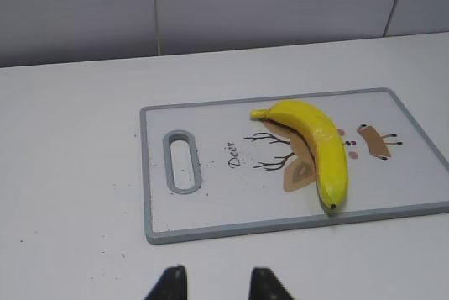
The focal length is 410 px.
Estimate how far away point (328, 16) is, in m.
0.672
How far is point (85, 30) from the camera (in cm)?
63.5
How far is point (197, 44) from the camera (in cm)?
67.7
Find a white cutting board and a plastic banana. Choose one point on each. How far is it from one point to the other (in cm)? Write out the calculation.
White cutting board: at (242, 197), depth ≈ 44.6 cm
Plastic banana: at (298, 115), depth ≈ 49.7 cm
Gap across the image ≈ 12.1 cm
Depth gap = 49.7 − 44.6 = 5.1 cm
Total distance = √(gap across the image² + depth gap²) = √(12.1² + 5.1²) = 13.1 cm
